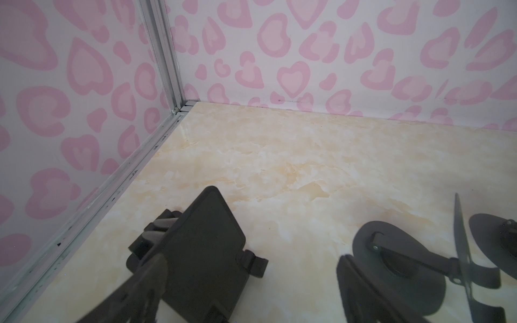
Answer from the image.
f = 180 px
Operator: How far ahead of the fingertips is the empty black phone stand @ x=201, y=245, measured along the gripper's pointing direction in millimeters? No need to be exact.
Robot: approximately 28 millimetres
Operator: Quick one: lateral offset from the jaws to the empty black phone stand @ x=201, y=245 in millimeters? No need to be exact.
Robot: left by 34 millimetres
